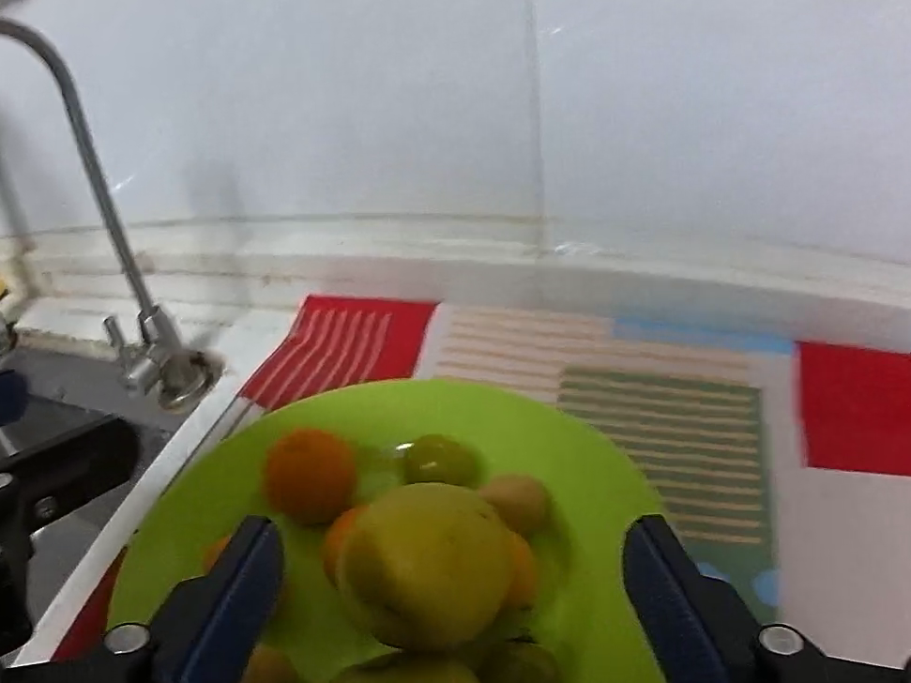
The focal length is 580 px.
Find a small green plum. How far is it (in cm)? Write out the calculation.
Position in the image: (441, 462)
Edges: (402, 457), (478, 462)
Span in pixels = √((478 − 402)² + (462 − 457)²) = 76 px
Real span ≈ 3.3 cm
Depth = focal length × real span / span in pixels = 580 × 3.3 / 76 = 25.2 cm
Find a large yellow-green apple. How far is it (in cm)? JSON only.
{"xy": [427, 564], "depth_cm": 14.0}
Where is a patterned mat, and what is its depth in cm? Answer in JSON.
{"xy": [887, 432], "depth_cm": 23.7}
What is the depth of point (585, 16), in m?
0.239
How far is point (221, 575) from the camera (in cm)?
9.0
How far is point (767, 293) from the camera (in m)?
0.284
